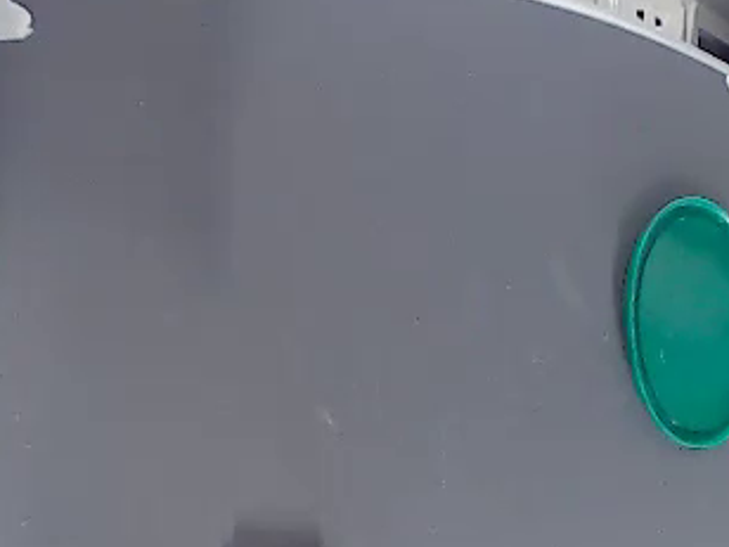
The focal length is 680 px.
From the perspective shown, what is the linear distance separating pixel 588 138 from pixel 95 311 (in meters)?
0.161

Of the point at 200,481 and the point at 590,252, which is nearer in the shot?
the point at 200,481

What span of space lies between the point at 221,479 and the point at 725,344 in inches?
7.11

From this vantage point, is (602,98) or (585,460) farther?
(602,98)

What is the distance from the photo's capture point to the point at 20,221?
6.69 inches

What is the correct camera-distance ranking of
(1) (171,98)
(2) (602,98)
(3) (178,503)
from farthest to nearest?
(2) (602,98) → (1) (171,98) → (3) (178,503)

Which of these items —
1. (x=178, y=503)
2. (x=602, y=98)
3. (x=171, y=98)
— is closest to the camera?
(x=178, y=503)

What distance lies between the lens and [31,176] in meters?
0.173

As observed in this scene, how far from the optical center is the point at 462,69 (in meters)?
0.199

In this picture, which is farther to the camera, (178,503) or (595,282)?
(595,282)

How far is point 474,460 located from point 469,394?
0.74 inches

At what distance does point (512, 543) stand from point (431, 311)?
7.3cm

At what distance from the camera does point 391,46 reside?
19.7 cm

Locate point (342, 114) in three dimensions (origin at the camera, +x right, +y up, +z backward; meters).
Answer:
(-0.006, 0.046, -0.190)

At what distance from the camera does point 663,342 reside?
0.191 metres

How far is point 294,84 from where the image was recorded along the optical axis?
0.622 feet

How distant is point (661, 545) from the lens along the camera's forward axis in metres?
0.180

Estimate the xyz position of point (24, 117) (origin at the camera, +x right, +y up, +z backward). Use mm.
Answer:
(-99, 48, -176)

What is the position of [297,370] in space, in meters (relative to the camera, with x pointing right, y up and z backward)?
(-0.017, -0.025, -0.174)

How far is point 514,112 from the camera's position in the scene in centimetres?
19.9

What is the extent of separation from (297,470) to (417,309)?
2.10 inches

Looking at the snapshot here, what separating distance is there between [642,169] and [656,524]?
0.399 feet

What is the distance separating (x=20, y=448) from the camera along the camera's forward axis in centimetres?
15.8
